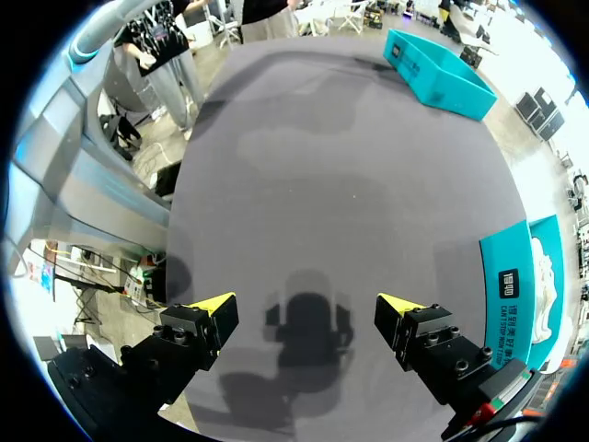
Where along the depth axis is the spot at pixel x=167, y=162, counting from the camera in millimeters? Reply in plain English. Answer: The spot at pixel x=167, y=162 has a depth from the camera of 1313 mm.
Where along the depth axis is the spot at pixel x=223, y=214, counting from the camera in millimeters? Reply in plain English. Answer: The spot at pixel x=223, y=214 has a depth from the camera of 325 mm.
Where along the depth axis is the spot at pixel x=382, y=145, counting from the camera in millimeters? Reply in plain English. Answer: The spot at pixel x=382, y=145 has a depth from the camera of 362 mm.
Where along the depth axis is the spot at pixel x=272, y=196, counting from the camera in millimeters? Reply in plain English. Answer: The spot at pixel x=272, y=196 has a depth from the camera of 331 mm.
